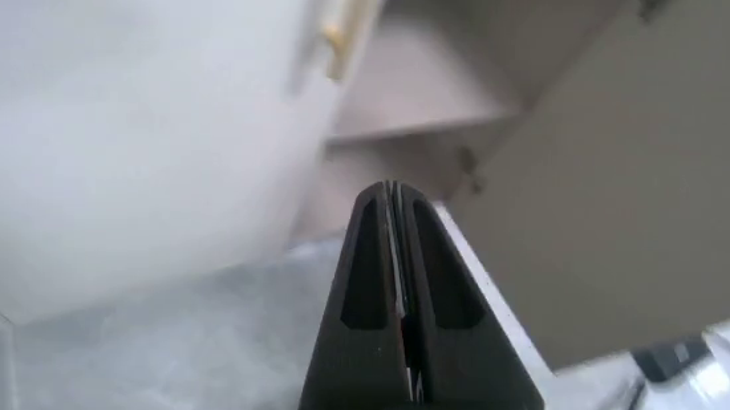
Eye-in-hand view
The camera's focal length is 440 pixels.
Out of the point at (583, 331) and the point at (7, 285), the one further from the camera is the point at (583, 331).
Measured from the camera, the point at (716, 353) is 1128 millimetres away.
From where the picture was taken, the point at (71, 354) is about 659 millimetres away.
In the comparison between the point at (235, 126) and the point at (558, 77), the closer to the camera is the point at (235, 126).
Taking depth into account, the point at (716, 353) and the point at (558, 77) are 996 millimetres apart.
